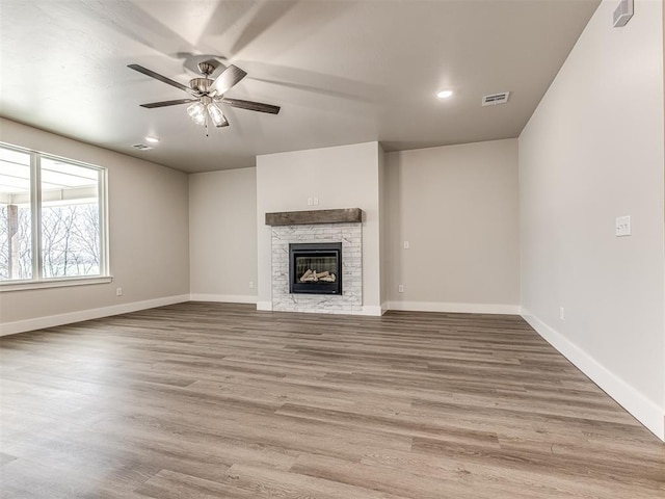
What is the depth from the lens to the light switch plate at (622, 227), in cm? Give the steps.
Edges: (622, 216), (622, 236)
Actual span parallel to the image plane ≈ 12.5 cm
Span in pixels = 236 - 216 = 20 px
Focal length ≈ 330 px
Distance from the camera = focal length * actual span / span in pixels = 330 * 12.5 / 20 = 206.2 cm
